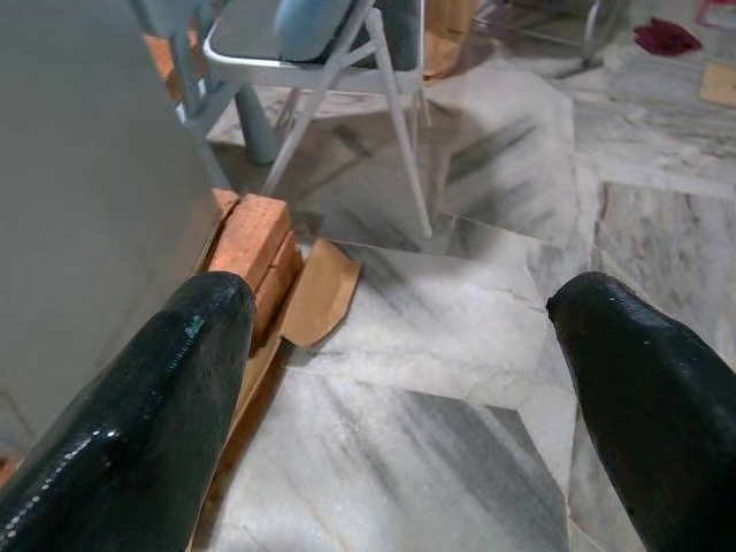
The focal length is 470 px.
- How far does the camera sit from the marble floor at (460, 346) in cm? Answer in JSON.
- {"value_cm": 89.9}
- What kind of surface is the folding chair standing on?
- It stands on a shiny floor of white and grey patterned stone slabs.
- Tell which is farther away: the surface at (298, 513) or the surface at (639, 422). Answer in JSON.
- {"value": "surface at (298, 513)"}
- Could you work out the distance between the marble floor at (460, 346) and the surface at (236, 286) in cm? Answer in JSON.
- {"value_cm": 84.3}
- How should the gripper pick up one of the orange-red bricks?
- Grip it firmly across two opposite sides and lift slowly, since it is likely heavy and rough.
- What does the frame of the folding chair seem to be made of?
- Painted metal
